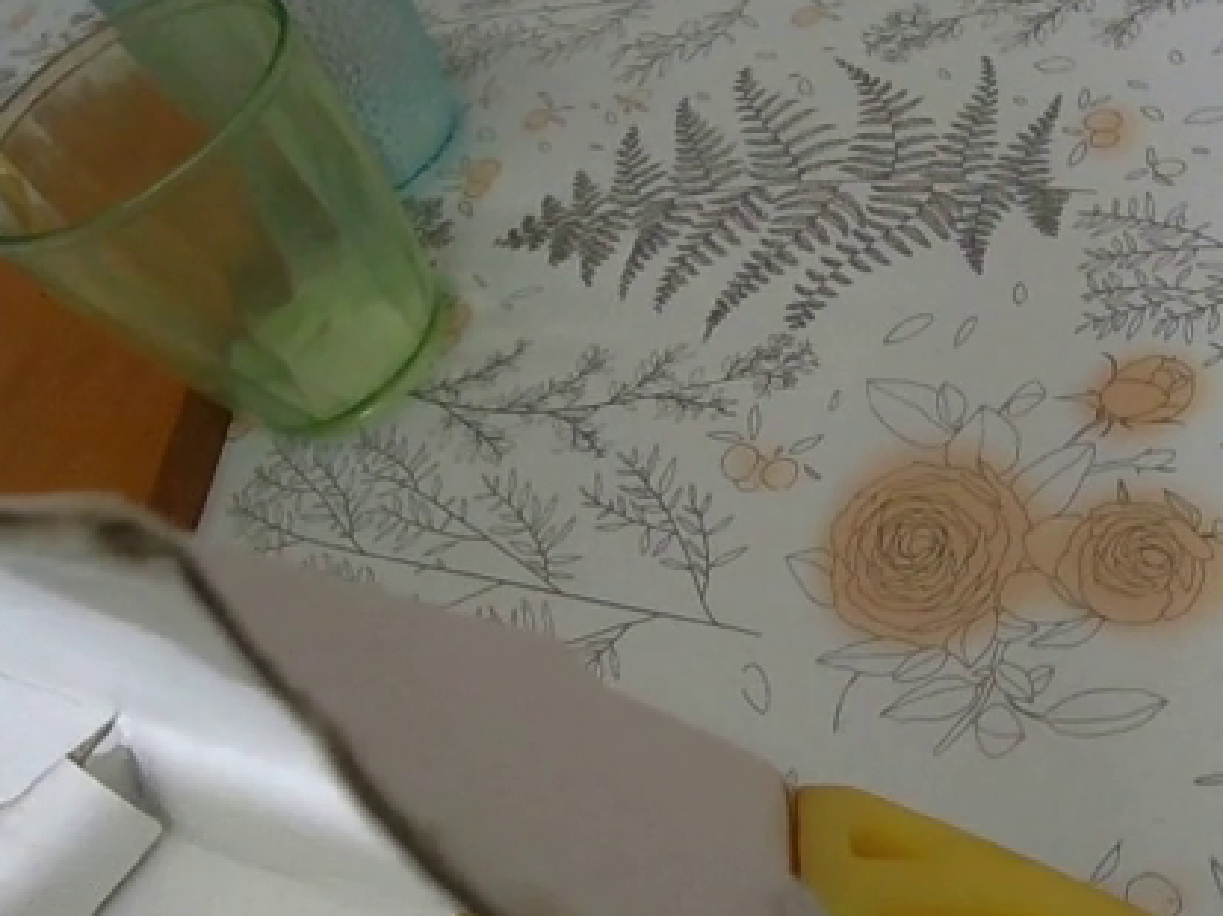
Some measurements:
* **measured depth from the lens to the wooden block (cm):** 32.5
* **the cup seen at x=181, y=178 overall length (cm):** 11.1
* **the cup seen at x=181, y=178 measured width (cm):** 7.0
